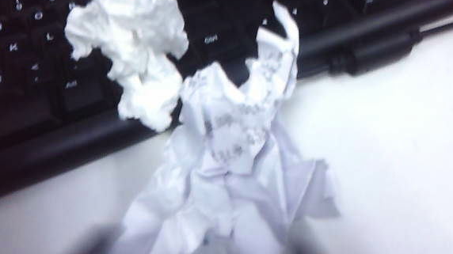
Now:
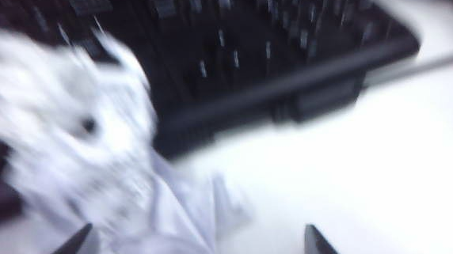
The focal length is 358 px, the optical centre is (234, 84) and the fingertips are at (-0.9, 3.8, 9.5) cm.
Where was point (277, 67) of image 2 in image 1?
[334, 17]
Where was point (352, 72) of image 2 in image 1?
[409, 21]
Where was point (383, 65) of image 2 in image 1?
[441, 13]
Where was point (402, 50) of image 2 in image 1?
out of view
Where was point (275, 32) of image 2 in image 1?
out of view
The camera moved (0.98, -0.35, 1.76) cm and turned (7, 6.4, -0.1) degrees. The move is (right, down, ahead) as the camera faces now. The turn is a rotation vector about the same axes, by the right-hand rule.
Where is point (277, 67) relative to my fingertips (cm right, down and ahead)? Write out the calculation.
In image 1: (334, 17)
Lens distortion: small
Corrected for the turn = (334, 17) rotated by (-7, -6.4, 0.1) degrees = (291, 63)
Shift in x = 291 - 277 = 14 px
Pixels from centre = 291 - 234 = 57 px
Depth = (focal length * move right - pixels from centre * move ahead) / shift = (358 * 0.98 - 57 * 1.76) / 14 = (350.84 - 100.32) / 14 = 250.52 / 14 = 17.9 cm
Right of the camera = (x - centre x) * depth / focal length = (277 - 234) * 17.9 / 358 = 2.1 cm
Down from the camera = (y - centre y) * depth / focal length = (67 - 84) * 17.9 / 358 = -0.8 cm
From the fingertips = (right, down, depth) - fingertips = (2.1, -0.8, 17.9) - (-0.9, 3.8, 9.5) = (3.0, -4.6, 8.4) cm
Is that point where the fingertips would close? no
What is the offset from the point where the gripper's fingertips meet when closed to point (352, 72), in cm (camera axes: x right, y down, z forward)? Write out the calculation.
In image 1: (409, 21)
Lens distortion: small
Corrected for the turn = (409, 21) rotated by (-7, -6.4, 0.1) degrees = (360, 67)
Shift in x = 360 - 352 = 8 px, too small to triangulate
Depth by eye ~ 19.6 cm
Right of the camera = (x - centre x) * depth / focal length = (352 - 234) * 19.6 / 358 = 6.5 cm
Down from the camera = (y - centre y) * depth / focal length = (72 - 84) * 19.6 / 358 = -0.7 cm
From the fingertips = (right, down, depth) - fingertips = (6.5, -0.7, 19.6) - (-0.9, 3.8, 9.5) = (7.4, -4.5, 10.1) cm
Is that point where the fingertips would close? no
